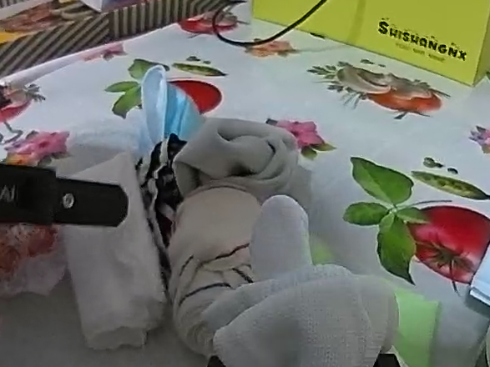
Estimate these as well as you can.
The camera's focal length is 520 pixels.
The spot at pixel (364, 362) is 0.099 meters above the table.
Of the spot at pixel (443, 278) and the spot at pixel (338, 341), the spot at pixel (443, 278) is lower.
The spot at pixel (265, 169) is 0.050 meters above the table.
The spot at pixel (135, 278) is 0.028 meters above the table.
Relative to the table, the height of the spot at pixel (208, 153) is 0.059 meters.
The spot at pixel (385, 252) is 0.000 meters above the table.
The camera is 0.189 meters above the table.
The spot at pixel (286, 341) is 0.103 meters above the table.
